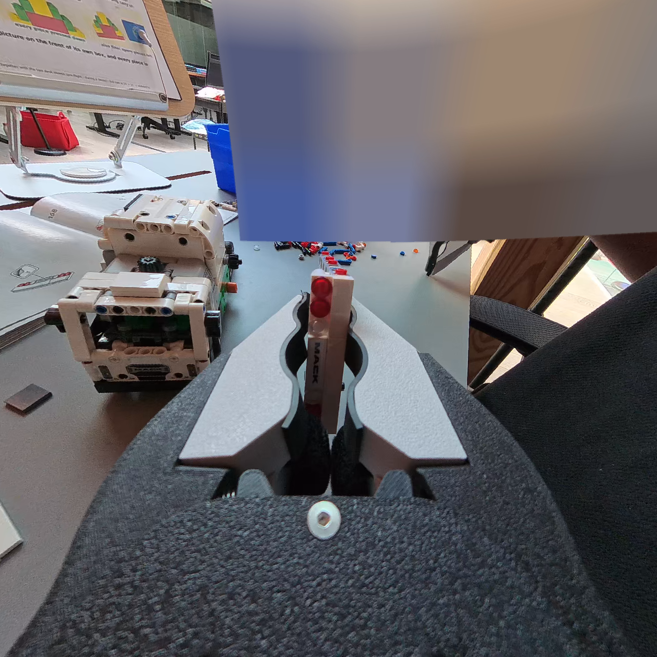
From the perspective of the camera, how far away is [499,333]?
0.403 m

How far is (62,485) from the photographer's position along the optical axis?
147mm

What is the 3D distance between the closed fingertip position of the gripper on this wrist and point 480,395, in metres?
0.218

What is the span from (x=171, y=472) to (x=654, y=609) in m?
0.209

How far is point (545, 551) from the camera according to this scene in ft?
0.161

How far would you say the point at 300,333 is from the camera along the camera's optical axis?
0.349 feet

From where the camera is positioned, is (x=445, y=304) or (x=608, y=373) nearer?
(x=608, y=373)

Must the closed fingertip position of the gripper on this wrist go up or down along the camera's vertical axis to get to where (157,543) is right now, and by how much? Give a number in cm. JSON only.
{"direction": "down", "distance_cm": 5.1}

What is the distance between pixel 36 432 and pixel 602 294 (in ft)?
10.930

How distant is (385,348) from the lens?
9.9 cm

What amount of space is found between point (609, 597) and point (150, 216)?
332 mm

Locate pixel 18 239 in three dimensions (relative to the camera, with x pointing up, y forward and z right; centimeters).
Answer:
(9.1, 28.1, -31.6)

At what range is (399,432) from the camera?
7.0 centimetres

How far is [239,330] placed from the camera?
257mm

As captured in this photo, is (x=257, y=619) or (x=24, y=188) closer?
(x=257, y=619)

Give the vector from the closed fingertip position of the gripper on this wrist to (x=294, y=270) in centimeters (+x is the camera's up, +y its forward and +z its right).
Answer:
(6.0, 20.3, -4.4)

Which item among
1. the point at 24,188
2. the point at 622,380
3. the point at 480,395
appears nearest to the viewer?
the point at 622,380

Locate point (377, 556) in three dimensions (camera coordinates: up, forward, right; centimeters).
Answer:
(-3.7, 4.5, 0.8)

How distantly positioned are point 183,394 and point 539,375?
0.917 feet

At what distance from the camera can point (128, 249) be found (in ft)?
0.613

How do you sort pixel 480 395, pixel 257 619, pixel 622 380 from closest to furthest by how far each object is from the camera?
pixel 257 619 → pixel 622 380 → pixel 480 395

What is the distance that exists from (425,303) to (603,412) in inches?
7.66

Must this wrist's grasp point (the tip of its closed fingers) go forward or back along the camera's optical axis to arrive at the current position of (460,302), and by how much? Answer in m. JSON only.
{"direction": "forward", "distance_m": 0.210}

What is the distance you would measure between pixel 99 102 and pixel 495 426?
567 millimetres

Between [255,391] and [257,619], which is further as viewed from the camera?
[255,391]

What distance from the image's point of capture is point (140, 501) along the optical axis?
0.056 m

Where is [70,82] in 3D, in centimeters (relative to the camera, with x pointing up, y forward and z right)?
(30.3, 34.0, -31.8)
